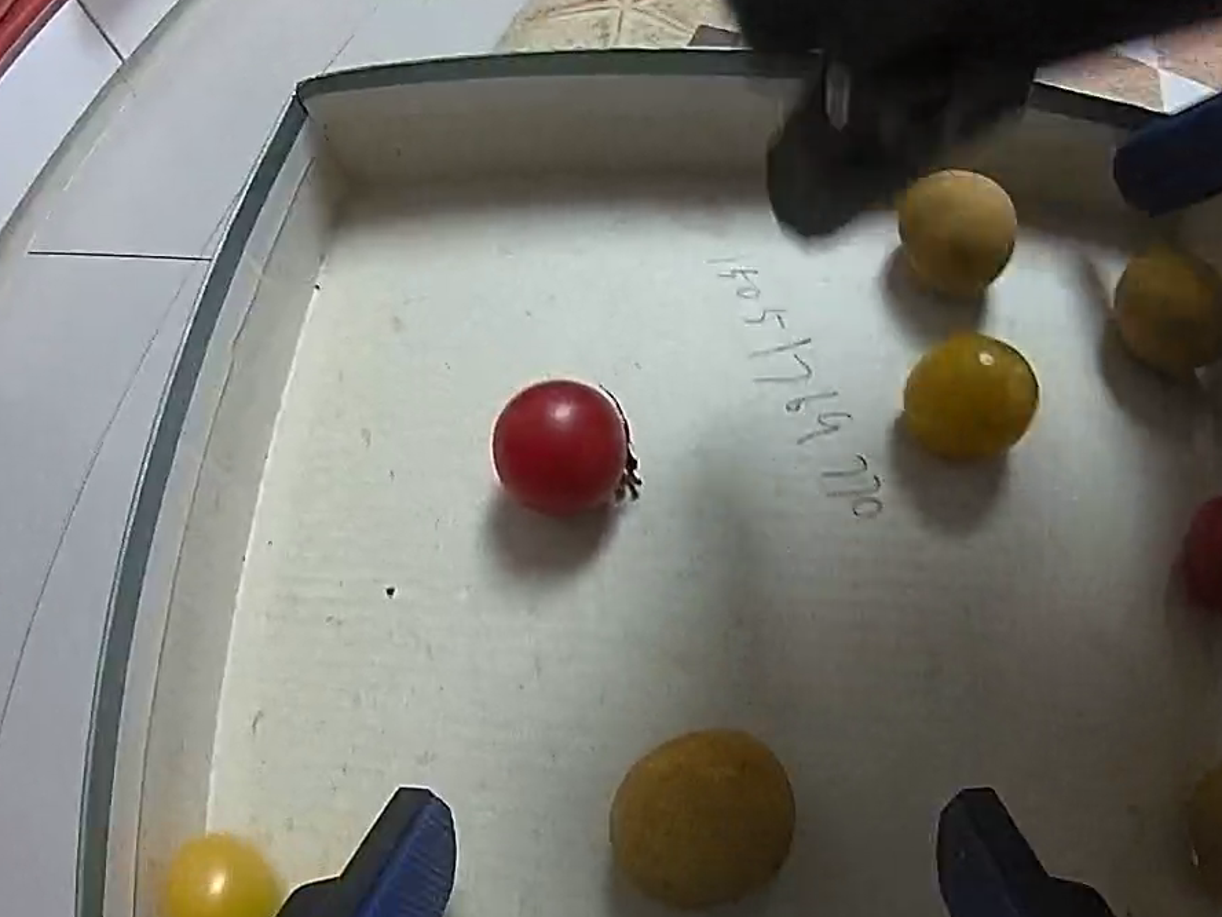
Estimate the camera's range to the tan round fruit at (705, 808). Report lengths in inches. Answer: 4.5in
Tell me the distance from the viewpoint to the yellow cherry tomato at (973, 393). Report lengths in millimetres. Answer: 138mm
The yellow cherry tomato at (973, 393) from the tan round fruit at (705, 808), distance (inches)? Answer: 3.2in
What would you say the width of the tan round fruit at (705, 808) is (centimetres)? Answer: 2.7cm
